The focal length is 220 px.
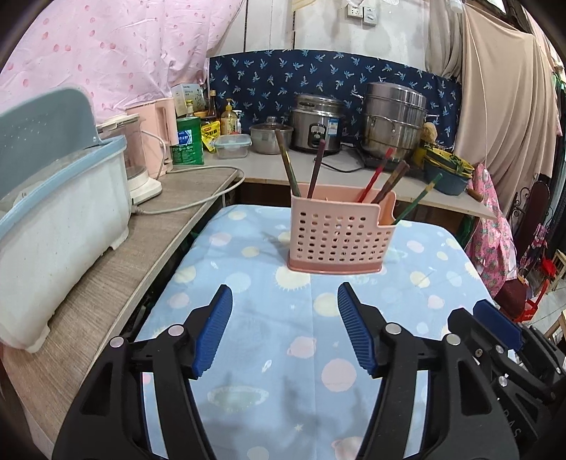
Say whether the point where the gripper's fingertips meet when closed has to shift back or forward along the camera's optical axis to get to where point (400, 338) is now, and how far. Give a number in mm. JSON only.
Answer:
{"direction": "back", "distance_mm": 66}

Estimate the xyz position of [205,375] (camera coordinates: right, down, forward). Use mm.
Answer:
(-102, 190, 224)

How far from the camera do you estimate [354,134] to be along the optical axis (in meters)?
1.096

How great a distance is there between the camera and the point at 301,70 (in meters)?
0.908

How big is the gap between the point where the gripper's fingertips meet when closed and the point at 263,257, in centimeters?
29.2

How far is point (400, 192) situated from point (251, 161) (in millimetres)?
551

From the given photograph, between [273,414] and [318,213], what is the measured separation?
0.942 ft

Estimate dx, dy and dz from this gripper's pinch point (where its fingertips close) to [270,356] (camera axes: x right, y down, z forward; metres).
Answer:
(-0.018, 0.136, 0.126)

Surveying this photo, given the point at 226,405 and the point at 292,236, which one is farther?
the point at 292,236

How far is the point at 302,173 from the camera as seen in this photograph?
713mm

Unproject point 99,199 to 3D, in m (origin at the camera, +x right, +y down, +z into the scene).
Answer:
(-0.278, -0.046, 0.239)

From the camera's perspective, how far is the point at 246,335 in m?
0.282

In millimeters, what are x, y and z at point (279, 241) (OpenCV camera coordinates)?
(-10, 25, 464)

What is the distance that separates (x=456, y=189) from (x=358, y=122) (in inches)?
25.19

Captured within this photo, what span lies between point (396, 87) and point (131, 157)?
926mm

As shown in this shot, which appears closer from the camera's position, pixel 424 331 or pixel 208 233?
pixel 424 331

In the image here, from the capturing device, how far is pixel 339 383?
0.730 ft

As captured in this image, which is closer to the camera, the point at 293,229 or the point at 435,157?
the point at 293,229

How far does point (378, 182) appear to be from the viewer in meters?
0.696

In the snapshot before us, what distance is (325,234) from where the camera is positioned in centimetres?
34.6

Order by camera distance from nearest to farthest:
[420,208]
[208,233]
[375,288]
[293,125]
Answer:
[375,288] → [208,233] → [420,208] → [293,125]

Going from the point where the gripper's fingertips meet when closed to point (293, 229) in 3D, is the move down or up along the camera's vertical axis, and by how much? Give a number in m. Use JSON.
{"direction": "up", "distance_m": 0.035}

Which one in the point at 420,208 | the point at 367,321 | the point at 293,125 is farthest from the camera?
the point at 293,125

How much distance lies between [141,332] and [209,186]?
39.3 centimetres

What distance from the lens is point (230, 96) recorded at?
3.459ft

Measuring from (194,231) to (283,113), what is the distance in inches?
35.65

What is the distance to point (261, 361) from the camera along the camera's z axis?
0.249 m
